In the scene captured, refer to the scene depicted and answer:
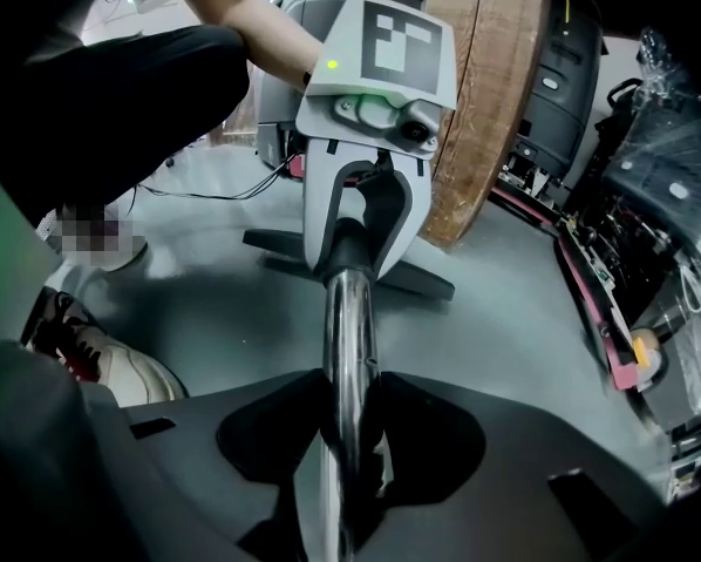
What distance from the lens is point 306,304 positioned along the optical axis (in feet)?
0.665

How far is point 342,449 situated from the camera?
0.066 m

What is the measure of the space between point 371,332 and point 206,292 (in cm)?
22.4

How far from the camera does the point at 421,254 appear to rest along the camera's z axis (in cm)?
28.3

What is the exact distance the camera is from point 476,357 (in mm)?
173

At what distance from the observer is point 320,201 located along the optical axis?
0.378 feet

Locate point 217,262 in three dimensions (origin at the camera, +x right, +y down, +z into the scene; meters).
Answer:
(-0.204, -0.030, 0.234)

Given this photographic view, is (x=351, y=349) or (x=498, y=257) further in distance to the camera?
(x=498, y=257)

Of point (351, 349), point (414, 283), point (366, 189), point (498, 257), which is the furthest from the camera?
point (498, 257)

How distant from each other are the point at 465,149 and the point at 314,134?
0.717ft

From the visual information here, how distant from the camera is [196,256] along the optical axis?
23.9 cm

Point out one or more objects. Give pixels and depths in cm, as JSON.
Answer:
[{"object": "flat dark floor nozzle", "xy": [421, 279], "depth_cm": 16.2}, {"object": "chrome wand", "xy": [351, 336], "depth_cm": 10.2}]

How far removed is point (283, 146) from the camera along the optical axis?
39.3 cm

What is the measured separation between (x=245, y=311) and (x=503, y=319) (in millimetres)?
352

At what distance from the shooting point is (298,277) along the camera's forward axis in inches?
8.97

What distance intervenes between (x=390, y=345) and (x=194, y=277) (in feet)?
0.937

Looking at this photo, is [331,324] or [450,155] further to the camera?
[450,155]

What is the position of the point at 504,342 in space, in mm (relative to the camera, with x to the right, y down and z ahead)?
(210, 82, 187)
